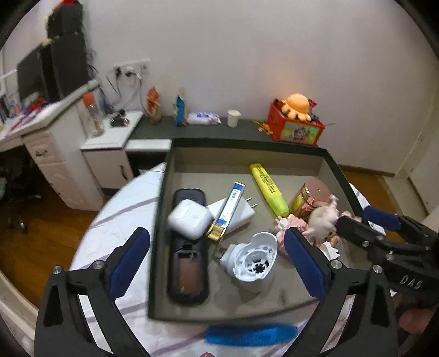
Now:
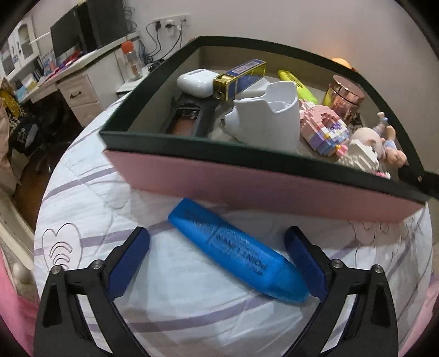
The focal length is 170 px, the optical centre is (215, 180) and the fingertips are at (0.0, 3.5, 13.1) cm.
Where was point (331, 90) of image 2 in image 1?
[300, 195]
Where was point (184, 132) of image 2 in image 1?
[187, 274]
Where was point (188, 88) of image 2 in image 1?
[183, 232]
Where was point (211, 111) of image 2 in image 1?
[205, 251]
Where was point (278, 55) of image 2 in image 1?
[248, 150]
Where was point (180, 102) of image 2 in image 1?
[177, 245]
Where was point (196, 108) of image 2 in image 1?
[193, 251]
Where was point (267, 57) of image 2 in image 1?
[239, 153]
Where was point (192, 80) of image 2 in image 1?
[186, 224]
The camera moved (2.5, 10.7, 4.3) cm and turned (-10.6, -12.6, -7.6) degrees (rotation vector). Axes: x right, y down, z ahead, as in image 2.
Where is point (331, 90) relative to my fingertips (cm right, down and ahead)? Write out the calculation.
In image 1: (300, 195)
Lens distortion: too large to triangulate
Depth ≈ 13.6 cm
Right of the camera ≈ 13.0 cm
Down from the camera ≈ -10.1 cm
From the fingertips = (right, down, depth) - fingertips = (13.0, -10.1, 13.6) - (0.0, 3.5, 13.1) = (13.0, -13.6, 0.5) cm
Would closing now pinch that exact spot? no
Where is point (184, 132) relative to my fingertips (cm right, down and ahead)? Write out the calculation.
In image 1: (187, 274)
Lens distortion: too large to triangulate
Depth ≈ 14.0 cm
Right of the camera ≈ -2.7 cm
Down from the camera ≈ -4.1 cm
From the fingertips = (right, down, depth) - fingertips = (-2.7, -4.1, 14.0) - (0.0, 3.5, 13.1) = (-2.7, -7.6, 0.9) cm
Would closing now pinch that exact spot? no
